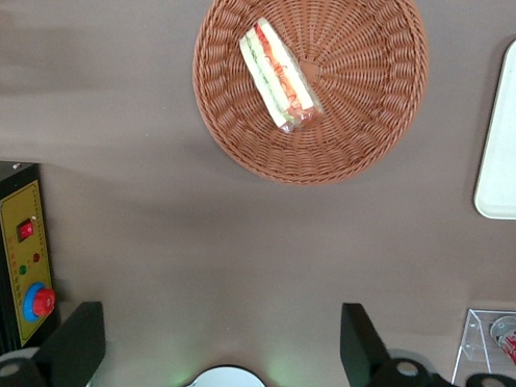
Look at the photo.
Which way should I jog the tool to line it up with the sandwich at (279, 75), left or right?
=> From what I can see, right.
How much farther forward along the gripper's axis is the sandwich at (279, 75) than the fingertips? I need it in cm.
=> 32.8 centimetres or so.
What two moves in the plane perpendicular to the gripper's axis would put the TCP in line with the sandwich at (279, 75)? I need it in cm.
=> Move the gripper 4.2 centimetres to the right and 12.1 centimetres up.
